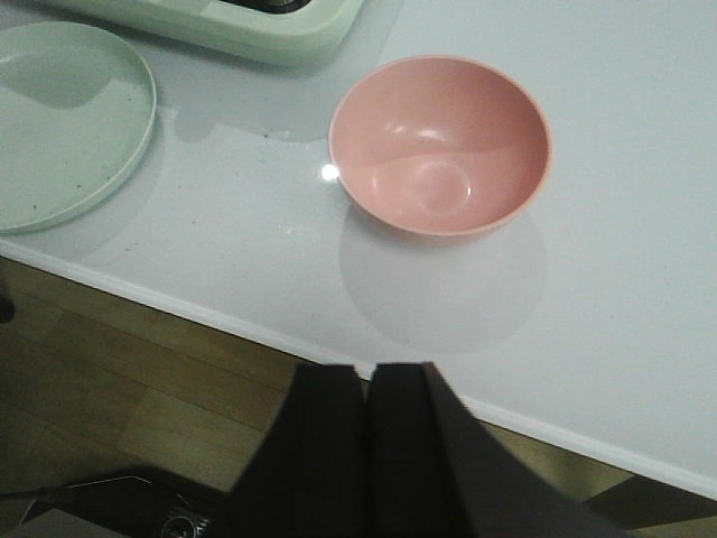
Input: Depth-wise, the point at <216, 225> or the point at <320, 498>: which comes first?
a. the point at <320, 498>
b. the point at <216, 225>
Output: a
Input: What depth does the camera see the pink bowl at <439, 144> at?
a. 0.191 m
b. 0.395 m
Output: b
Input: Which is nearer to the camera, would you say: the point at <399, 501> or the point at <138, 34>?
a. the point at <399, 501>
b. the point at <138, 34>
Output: a
